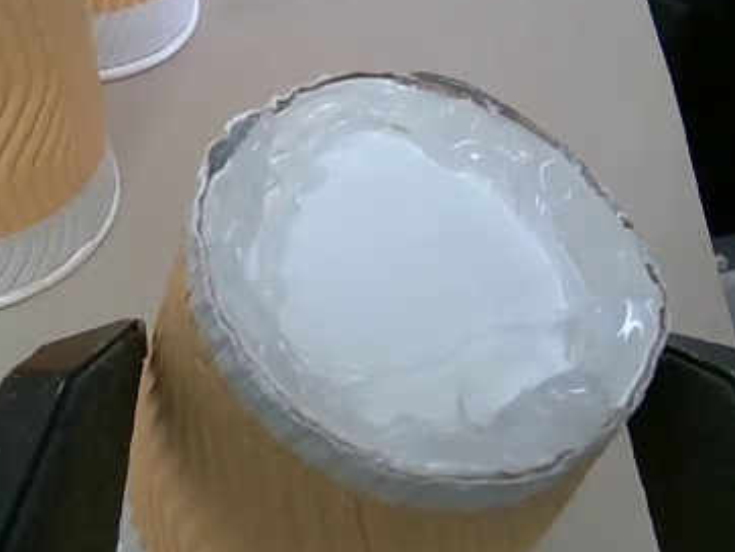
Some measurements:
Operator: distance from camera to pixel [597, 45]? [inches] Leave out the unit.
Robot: 10.9
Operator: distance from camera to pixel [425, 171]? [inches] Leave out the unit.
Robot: 3.8
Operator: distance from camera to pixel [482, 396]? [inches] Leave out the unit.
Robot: 3.1
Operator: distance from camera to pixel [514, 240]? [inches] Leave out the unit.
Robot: 3.7
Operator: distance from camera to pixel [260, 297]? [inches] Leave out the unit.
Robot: 3.1
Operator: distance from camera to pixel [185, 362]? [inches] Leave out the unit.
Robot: 3.3
